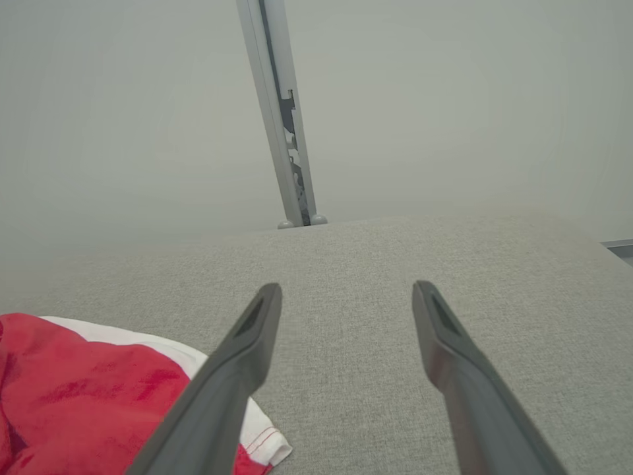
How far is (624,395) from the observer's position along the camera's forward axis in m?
0.181

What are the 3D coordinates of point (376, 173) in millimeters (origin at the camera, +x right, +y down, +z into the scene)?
(132, -139, 714)

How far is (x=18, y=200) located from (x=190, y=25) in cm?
52.1

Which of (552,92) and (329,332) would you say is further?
(552,92)

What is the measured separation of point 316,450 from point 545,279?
0.257m

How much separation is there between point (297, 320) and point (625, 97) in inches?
32.05

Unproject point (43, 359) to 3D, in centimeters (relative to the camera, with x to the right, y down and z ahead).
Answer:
(-19.5, 8.7, 23.5)

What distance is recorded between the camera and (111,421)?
17.3 cm

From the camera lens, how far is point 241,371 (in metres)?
0.075

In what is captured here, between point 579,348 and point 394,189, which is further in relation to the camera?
point 394,189

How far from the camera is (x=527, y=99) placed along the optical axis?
63.0 centimetres

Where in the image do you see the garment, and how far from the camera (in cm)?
(67,390), 21.4 cm

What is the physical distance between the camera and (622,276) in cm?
28.5

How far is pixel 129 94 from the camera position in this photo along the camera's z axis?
633 mm

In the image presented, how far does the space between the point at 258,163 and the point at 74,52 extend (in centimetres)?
35.2

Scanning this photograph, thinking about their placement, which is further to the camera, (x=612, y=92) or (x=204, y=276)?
(x=612, y=92)

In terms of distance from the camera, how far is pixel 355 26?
1.919 feet

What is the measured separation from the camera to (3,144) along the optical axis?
66.9 centimetres
